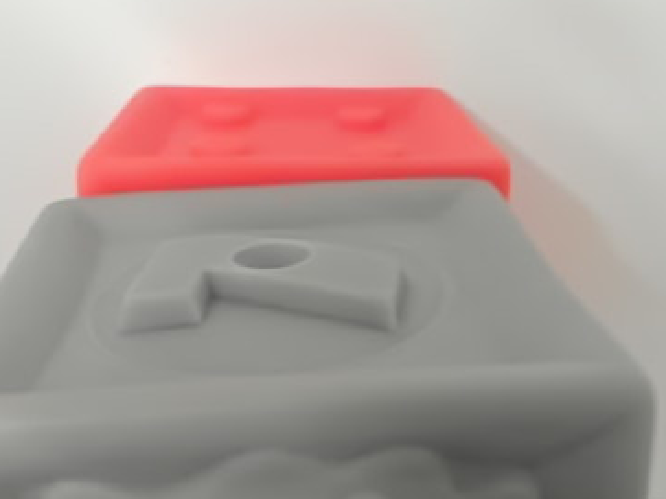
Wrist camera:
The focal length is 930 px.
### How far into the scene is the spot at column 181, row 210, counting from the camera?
The depth is 0.108 metres.

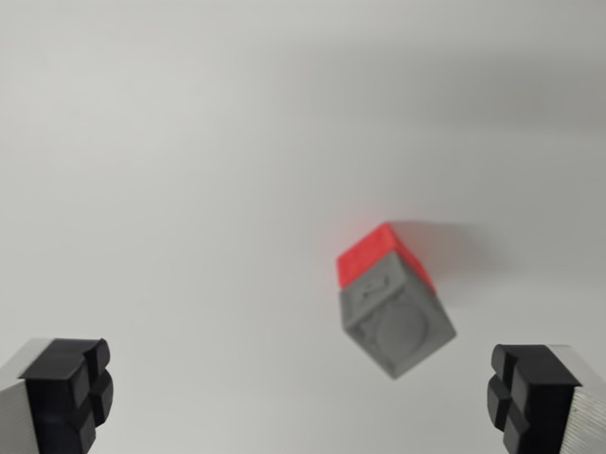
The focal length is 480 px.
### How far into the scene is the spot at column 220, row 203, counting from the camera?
The depth is 0.402 metres.

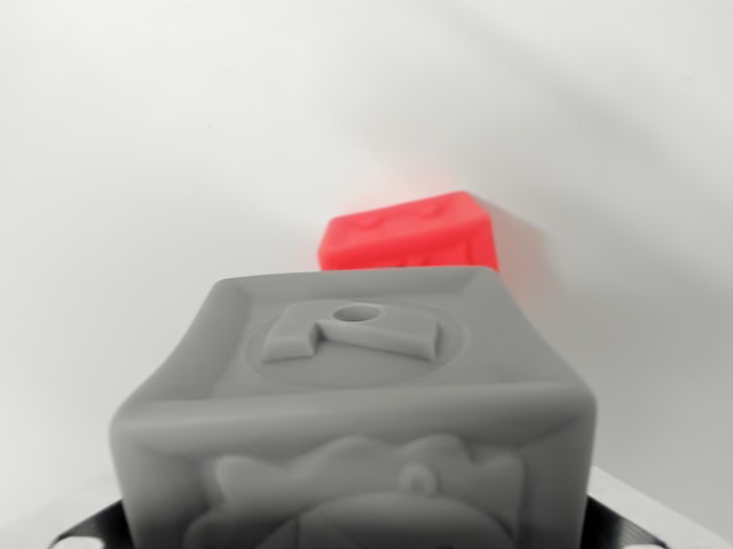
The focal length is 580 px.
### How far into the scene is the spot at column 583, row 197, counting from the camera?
The depth is 0.228 metres.

